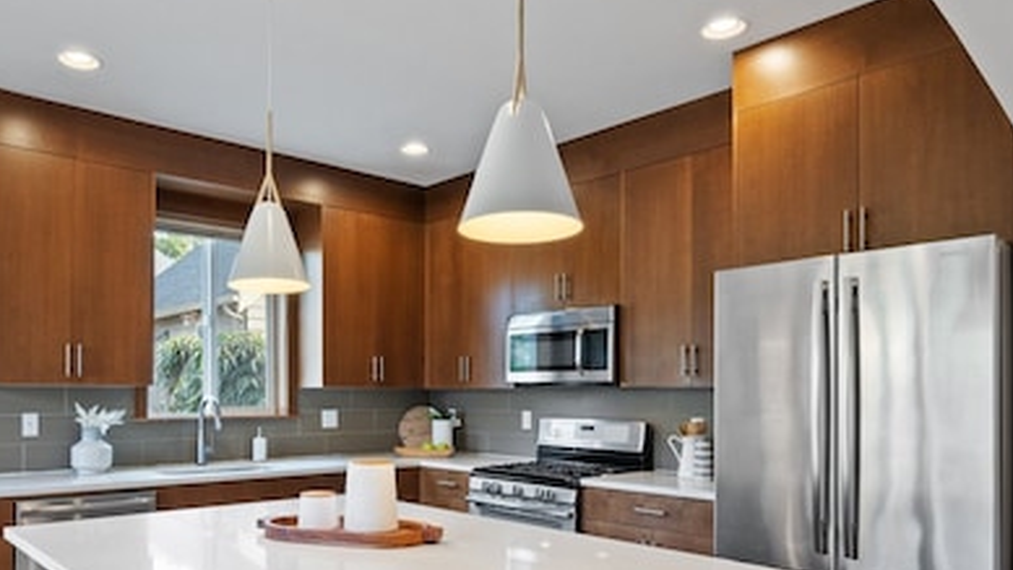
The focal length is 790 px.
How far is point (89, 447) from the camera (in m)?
3.779
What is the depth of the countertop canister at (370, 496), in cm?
205.7
